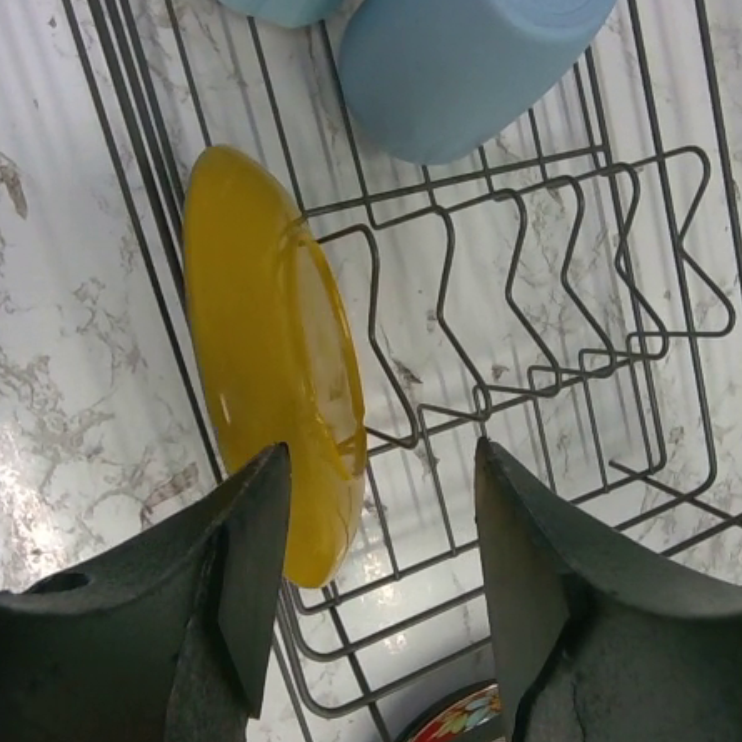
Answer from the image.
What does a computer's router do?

A router directs data between networks, such as a home network and the internet.

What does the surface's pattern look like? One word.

Marble

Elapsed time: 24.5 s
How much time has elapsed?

24.5 seconds have elapsed.

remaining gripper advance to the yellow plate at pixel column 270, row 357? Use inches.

approx. 1.4 inches

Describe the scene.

A dark wire rack stands on a white, marble-patterned surface, holding a glossy yellow dish on its side and blue items near the top. Two dark gripper fingers reach in from the bottom, and part of a round object with a colorful pattern shows between them at the lower edge.

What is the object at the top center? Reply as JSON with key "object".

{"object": "light blue cup"}

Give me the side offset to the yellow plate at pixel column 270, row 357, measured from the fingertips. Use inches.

1.2 inches left

